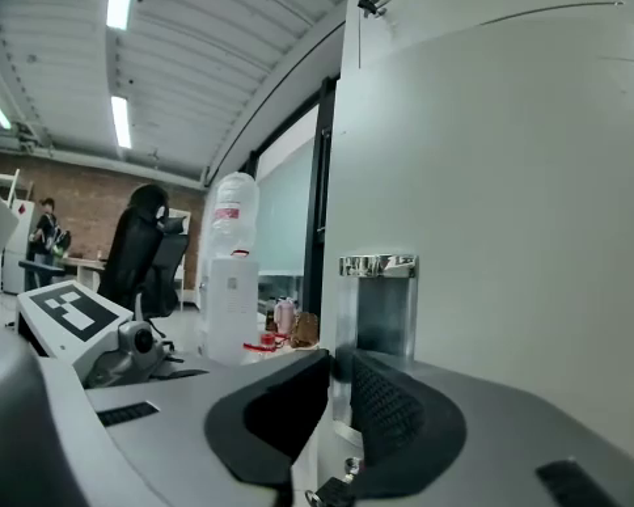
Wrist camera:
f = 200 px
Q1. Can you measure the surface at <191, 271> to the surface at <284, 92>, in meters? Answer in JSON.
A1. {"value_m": 3.80}

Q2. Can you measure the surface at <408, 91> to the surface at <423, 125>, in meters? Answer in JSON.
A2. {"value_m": 0.05}

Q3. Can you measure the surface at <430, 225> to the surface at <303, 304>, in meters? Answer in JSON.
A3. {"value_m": 1.35}

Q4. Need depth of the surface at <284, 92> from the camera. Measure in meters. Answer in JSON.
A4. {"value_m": 1.89}

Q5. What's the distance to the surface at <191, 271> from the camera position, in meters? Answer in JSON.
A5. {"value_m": 3.95}

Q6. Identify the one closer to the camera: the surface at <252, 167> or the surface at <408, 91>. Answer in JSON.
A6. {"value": "surface at <408, 91>"}

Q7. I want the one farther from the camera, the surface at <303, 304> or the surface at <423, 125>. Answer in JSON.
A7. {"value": "surface at <303, 304>"}

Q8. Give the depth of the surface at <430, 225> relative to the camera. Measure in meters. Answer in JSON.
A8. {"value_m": 0.12}

